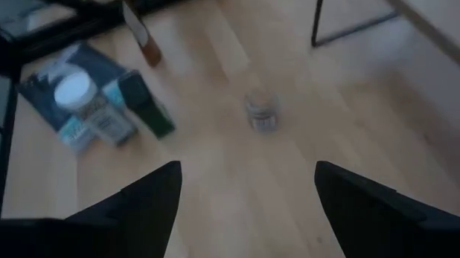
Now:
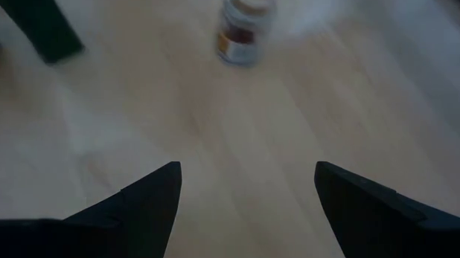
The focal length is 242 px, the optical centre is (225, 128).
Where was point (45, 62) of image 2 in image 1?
[157, 138]
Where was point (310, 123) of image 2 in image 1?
[313, 170]
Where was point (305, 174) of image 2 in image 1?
[306, 207]
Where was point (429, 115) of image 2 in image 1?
[432, 162]
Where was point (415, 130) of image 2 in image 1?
[413, 175]
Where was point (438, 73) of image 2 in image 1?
[449, 123]
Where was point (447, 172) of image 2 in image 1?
hidden
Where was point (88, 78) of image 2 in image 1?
[177, 146]
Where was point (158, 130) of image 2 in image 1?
[212, 176]
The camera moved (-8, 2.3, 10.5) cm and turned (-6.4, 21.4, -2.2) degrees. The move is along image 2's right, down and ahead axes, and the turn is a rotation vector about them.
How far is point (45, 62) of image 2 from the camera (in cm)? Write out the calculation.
Match in image 1: (157, 138)
Lens distortion: small
With the camera's turn undone = (157, 138) rotated by (6.4, -21.4, 2.2) degrees = (42, 105)
Parallax in y = 105 - 62 = 43 px
Pixels from centre = 105 - 128 = -23 px
Depth = (focal length * move down - pixels from centre * move ahead) / parallax = (242 * 2.3 - (-23) * 10.5) / 43 = (556.6 - (-241.5)) / 43 = 798.1 / 43 = 18.6 cm
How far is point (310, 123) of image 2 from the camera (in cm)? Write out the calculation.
Match in image 1: (313, 170)
Lens distortion: small
With the camera's turn undone = (313, 170) rotated by (6.4, -21.4, 2.2) degrees = (217, 142)
Parallax in x = 217 - 310 = -93 px
Pixels from centre = 217 - 225 = -8 px
Depth = (focal length * move right - pixels from centre * move ahead) / parallax = (242 * (-8) - (-8) * 10.5) / (-93) = (-1936 - (-84)) / (-93) = -1852 / (-93) = 19.9 cm
